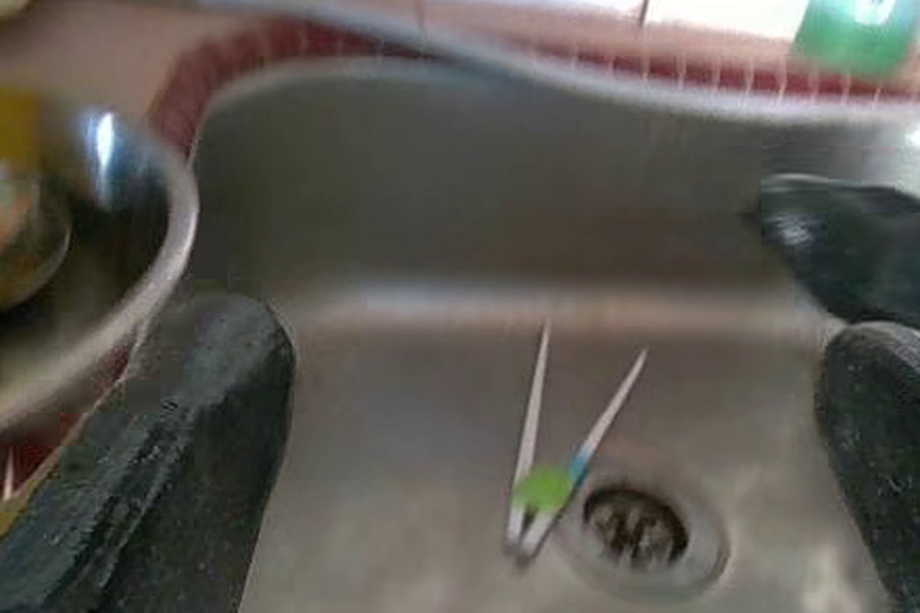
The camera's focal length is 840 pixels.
breadth of the drain at (641, 532) = 2.8 inches
